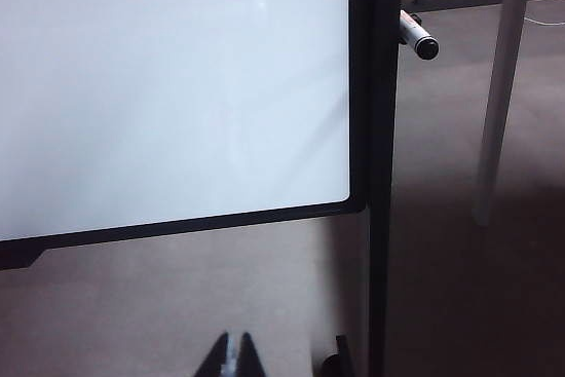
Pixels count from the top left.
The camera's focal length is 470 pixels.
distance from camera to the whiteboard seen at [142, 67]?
0.382 metres
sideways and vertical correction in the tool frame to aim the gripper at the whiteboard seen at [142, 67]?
0.110 metres to the left, then 0.055 metres down
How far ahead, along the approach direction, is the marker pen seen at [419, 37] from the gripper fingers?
0.288 metres
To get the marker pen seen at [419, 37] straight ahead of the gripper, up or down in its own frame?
down
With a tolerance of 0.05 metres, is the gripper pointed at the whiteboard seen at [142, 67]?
nope
